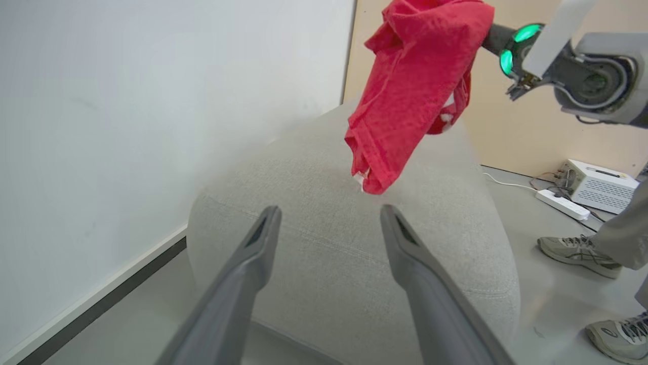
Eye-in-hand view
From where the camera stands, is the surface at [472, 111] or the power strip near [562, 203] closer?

the power strip near [562, 203]

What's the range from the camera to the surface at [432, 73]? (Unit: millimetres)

approx. 236 millimetres

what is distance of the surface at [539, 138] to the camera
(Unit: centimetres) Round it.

approx. 133 centimetres

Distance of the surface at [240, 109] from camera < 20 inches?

no

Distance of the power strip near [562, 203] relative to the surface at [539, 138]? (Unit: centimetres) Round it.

approx. 40 centimetres

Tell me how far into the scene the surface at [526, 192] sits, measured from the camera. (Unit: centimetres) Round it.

approx. 129 centimetres

